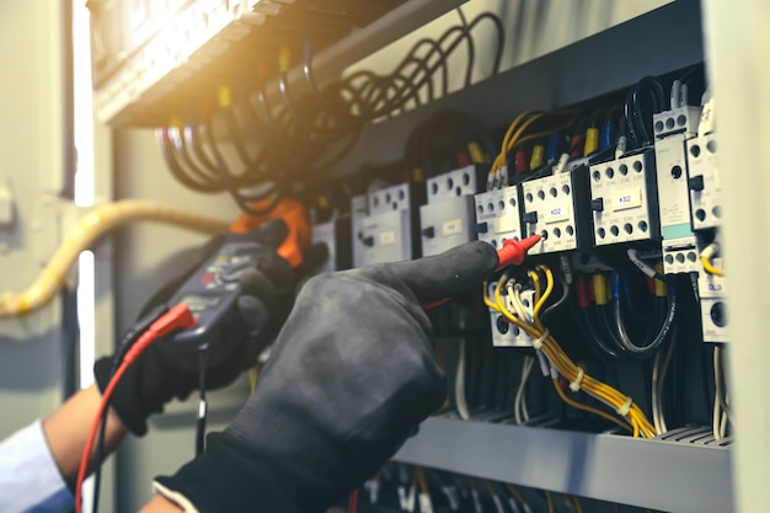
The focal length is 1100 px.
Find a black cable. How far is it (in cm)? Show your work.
Pixel: (202, 399)
Endpoints: (198, 455), (204, 343)
Apparent size = √((204 - 198)² + (455 - 343)²) = 112 px
Actual size ≈ 9.5 cm
Depth = focal length · actual size / apparent size = 1100 · 9.5 / 112 = 93.3 cm
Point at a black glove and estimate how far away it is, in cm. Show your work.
Pixel: (241, 346)
Endpoints: (118, 415), (285, 262)
Apparent size = √((285 - 118)² + (415 - 262)²) = 226 px
Actual size ≈ 20.5 cm
Depth = focal length · actual size / apparent size = 1100 · 20.5 / 226 = 99.8 cm
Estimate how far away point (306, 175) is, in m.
1.128
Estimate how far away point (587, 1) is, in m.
0.976
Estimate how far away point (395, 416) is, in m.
0.657
